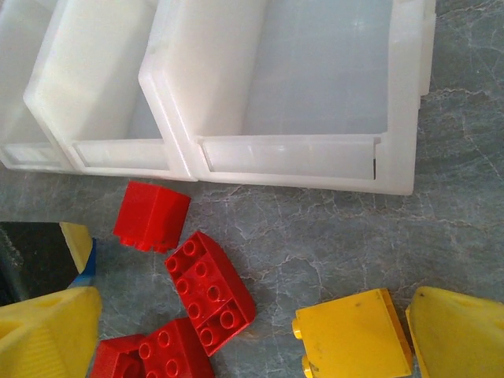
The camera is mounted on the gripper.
### Moving from the red studded brick @ (209, 287) to the yellow brick @ (350, 331), does the horizontal pixel coordinate increase?
yes

### Would a gripper moving from the yellow brick @ (350, 331) to the red studded brick @ (209, 287) need to go leftward in the frame?
yes

